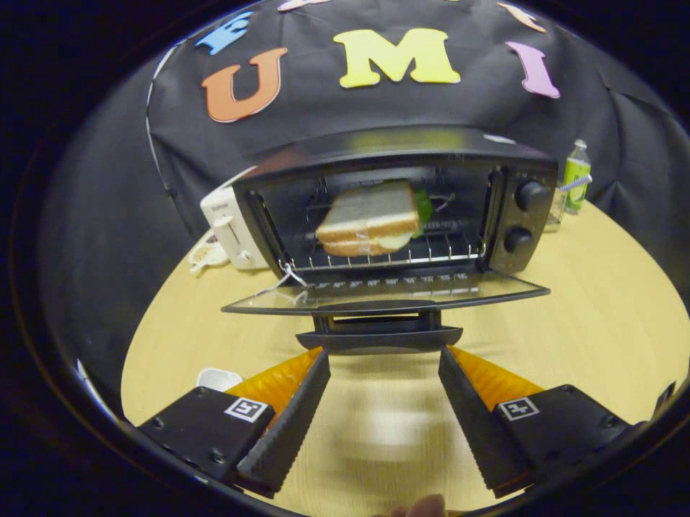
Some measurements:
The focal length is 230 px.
Is there a toaster oven in view? Yes or no? -> yes
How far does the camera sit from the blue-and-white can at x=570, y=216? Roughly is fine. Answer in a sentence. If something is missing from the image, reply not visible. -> not visible
